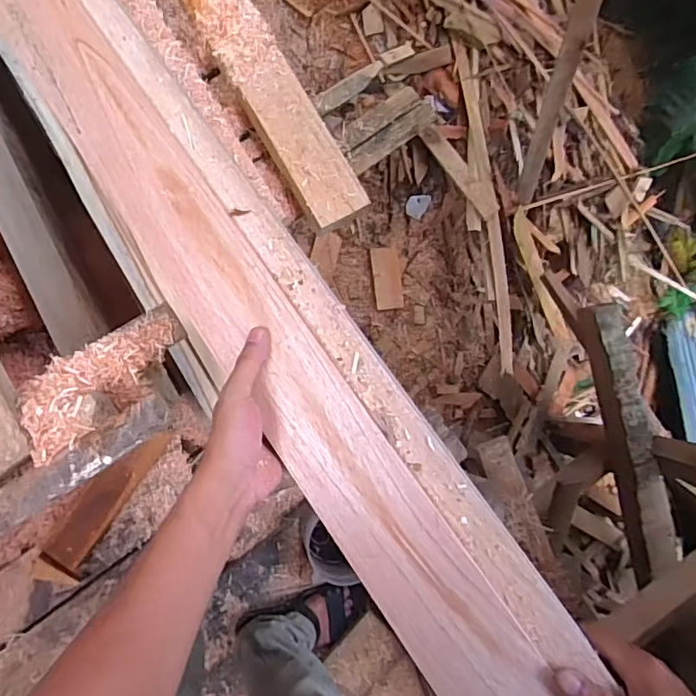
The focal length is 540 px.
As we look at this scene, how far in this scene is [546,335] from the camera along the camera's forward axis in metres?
2.320

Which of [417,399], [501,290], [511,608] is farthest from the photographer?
[417,399]

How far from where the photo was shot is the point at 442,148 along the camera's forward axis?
171.0cm

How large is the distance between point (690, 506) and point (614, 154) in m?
1.405

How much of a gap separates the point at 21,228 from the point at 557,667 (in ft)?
2.661

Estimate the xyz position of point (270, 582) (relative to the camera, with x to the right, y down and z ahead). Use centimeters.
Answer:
(-16.1, 47.6, 112.1)

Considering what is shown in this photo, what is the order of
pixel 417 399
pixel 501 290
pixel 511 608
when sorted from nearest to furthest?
pixel 511 608 < pixel 501 290 < pixel 417 399

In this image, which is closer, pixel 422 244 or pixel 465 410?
pixel 422 244

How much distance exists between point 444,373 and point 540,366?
522 mm

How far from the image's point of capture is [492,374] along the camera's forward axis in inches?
83.84

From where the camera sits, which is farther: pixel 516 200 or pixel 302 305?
pixel 516 200

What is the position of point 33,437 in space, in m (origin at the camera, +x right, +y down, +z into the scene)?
(-0.290, 0.083, 0.478)

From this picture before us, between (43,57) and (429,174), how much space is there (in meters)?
1.453

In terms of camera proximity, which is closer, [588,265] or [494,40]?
[494,40]

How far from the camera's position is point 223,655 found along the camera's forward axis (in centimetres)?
109.7

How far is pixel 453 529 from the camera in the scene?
0.431 meters

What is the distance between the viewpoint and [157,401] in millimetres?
501

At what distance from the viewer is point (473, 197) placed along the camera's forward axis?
68.43 inches

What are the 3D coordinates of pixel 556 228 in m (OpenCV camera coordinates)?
(0.774, -0.452, 2.070)

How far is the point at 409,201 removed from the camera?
1.824m

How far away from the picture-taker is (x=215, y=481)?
1.289 ft

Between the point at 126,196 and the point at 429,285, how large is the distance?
150.4cm

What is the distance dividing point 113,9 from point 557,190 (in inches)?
71.83
